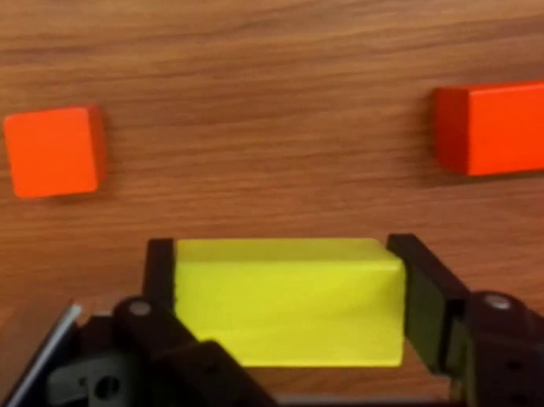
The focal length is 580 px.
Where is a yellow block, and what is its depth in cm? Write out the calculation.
Pixel: (292, 298)
Endpoints: (289, 239), (289, 366)
Span in the image = 366 - 239 = 127 px
Real span ~ 3.4 cm
Depth = focal length * real span / span in the image = 580 * 3.4 / 127 = 15.5 cm
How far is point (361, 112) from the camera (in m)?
0.231
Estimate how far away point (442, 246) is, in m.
0.242
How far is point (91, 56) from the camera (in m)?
0.229
